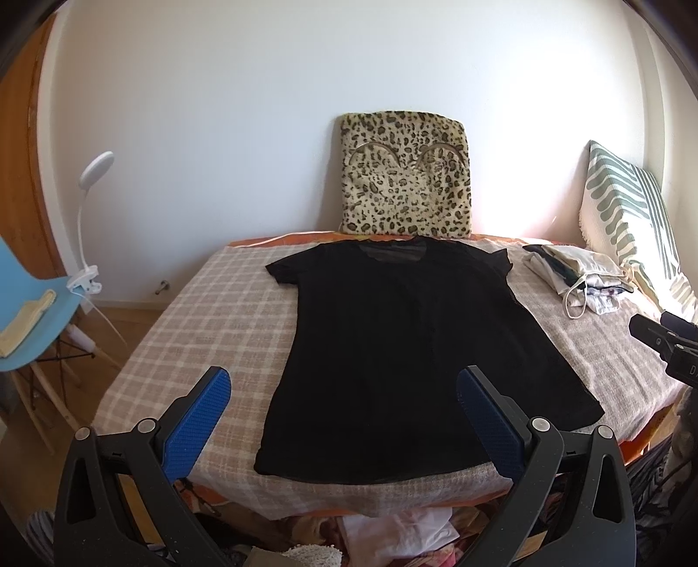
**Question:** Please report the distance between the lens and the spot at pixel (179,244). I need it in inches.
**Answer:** 37 in

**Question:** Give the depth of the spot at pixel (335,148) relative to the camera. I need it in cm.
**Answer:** 72 cm

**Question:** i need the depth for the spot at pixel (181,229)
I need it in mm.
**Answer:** 910 mm

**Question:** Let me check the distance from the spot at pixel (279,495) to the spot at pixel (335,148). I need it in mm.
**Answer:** 811 mm

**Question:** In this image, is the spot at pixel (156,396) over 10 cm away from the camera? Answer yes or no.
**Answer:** Yes

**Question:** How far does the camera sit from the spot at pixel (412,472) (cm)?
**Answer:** 20 cm

